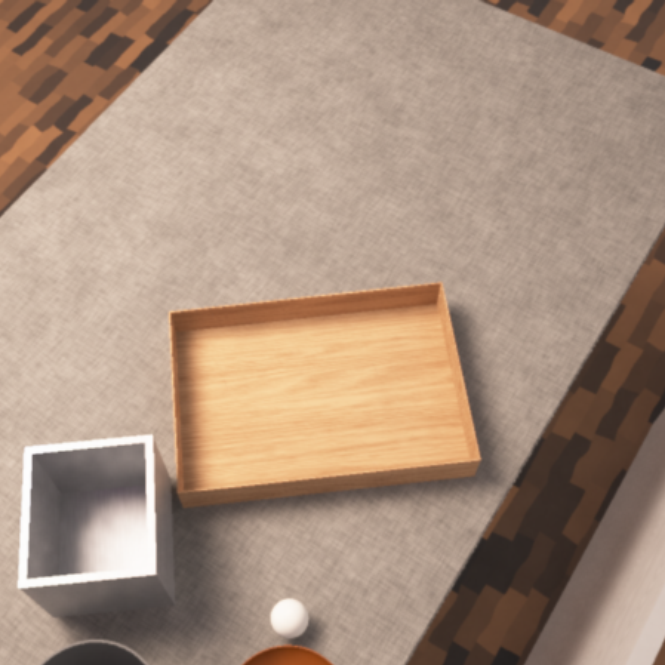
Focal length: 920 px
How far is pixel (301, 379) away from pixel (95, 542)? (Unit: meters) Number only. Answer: 0.309
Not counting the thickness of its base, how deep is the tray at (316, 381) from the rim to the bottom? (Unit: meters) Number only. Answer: 0.048
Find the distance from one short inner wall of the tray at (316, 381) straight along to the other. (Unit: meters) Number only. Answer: 0.334
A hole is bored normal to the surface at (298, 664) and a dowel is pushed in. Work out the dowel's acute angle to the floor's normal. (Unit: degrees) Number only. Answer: 39
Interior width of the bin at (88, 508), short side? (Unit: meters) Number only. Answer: 0.120
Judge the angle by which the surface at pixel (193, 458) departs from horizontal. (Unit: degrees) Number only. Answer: 0
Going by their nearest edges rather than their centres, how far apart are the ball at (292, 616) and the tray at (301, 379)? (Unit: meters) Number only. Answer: 0.122
